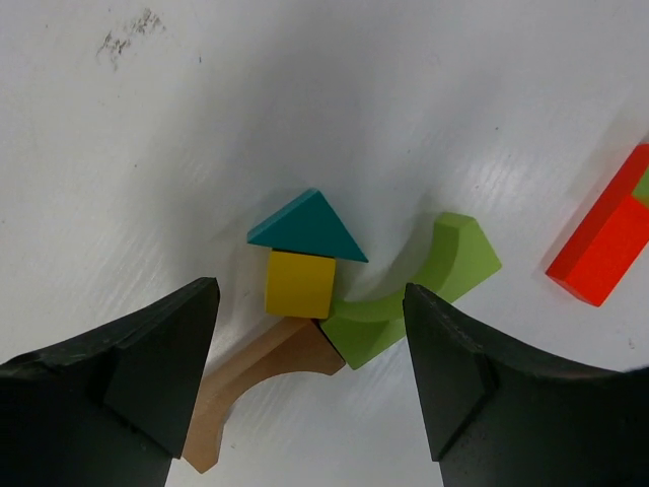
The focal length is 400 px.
pixel [376, 27] depth from viewpoint: 16.1 cm.
pixel [218, 425] depth from viewpoint: 15.8 cm.
d(pixel [146, 335], pixel [513, 409]): 7.8 cm.
real distance pixel [218, 425] to pixel [496, 114]: 17.6 cm.
viewer distance to pixel [41, 219]: 15.8 cm.
relative depth pixel [496, 114] wrt pixel [513, 409]: 11.1 cm.
Euclidean pixel [41, 219]–pixel [102, 69]: 6.4 cm.
depth order pixel [102, 69] vs pixel [146, 335] - farther: Pixel [102, 69].
